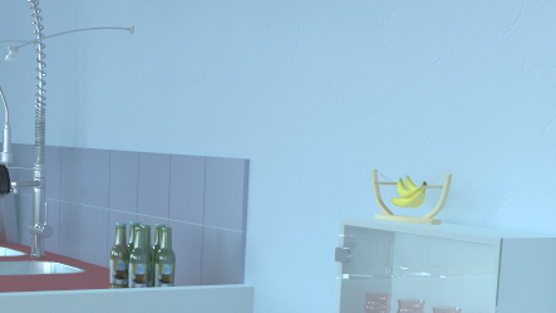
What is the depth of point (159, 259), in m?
2.941
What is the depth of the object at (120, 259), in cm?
292.7
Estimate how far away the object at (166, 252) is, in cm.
288.2
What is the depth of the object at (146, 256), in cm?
291.8
